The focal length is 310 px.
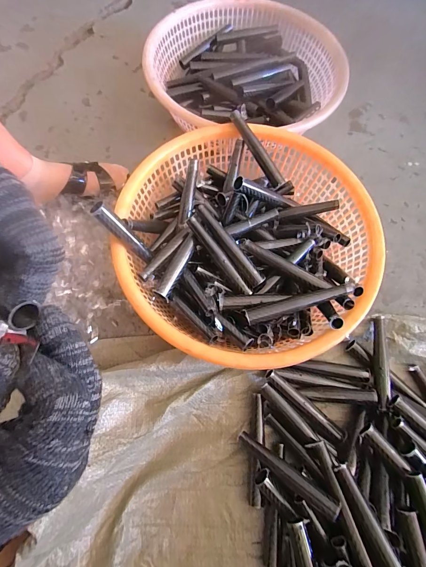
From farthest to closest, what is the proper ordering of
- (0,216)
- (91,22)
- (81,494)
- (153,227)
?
(91,22) > (153,227) > (81,494) > (0,216)

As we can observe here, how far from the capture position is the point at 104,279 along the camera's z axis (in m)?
0.524

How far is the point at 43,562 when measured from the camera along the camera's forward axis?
0.352 metres

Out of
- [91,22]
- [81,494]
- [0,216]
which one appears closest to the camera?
[0,216]

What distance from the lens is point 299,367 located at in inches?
19.66

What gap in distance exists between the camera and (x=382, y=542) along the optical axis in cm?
36.0

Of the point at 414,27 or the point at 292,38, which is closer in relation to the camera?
the point at 292,38

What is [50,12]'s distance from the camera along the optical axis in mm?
837

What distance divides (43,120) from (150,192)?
389 millimetres

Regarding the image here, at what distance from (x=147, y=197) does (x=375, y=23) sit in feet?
2.934

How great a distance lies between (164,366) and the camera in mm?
447

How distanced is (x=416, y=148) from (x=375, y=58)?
0.305 meters

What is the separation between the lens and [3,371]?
0.522ft

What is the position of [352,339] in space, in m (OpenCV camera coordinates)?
(0.237, 0.094, 0.516)

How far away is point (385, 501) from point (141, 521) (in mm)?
324

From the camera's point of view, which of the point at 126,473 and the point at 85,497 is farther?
the point at 126,473

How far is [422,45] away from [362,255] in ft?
2.559

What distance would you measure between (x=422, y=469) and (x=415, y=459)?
13 mm

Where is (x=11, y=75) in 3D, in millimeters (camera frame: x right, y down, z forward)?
(-488, -505, 738)

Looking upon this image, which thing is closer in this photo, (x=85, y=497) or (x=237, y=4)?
(x=85, y=497)

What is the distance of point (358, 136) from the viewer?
71.7cm

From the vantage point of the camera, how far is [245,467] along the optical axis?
0.456 metres

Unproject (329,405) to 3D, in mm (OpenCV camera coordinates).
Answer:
(187, 196, 489)
